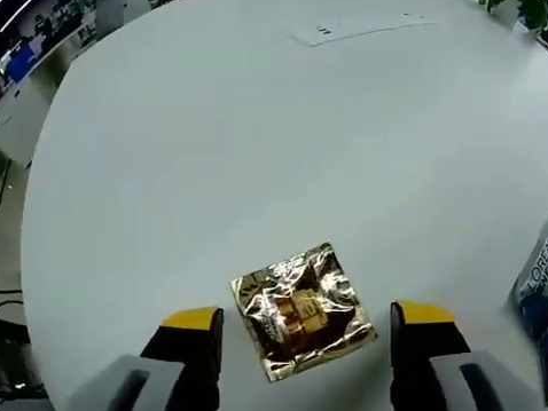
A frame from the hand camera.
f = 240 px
Question: Please give distance of the crinkled gold foil sachet at <303, 309> from point <495, 184>.
Answer: Approx. 7.1 inches.

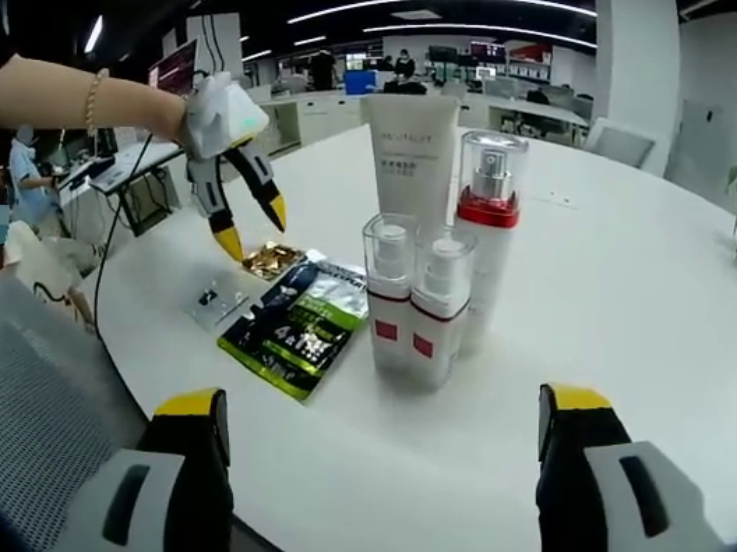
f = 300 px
Question: Please give distance of point <237, 59> from the upright bottles at <415, 296>.
Answer: Approx. 204.0 inches.

